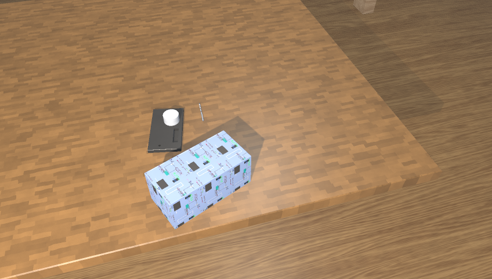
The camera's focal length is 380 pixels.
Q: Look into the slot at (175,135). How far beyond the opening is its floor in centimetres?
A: Around 0.7 cm
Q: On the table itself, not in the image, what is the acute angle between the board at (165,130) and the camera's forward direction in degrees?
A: Around 5 deg
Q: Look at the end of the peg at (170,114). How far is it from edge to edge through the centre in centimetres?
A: Around 3.5 cm
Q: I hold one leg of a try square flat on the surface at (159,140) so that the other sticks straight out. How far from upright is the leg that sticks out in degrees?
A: Around 0 deg
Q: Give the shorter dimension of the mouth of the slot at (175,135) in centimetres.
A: Around 1.1 cm
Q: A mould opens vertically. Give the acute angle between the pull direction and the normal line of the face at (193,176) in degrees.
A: Around 0 deg
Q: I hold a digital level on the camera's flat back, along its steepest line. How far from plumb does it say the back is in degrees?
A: Around 46 deg
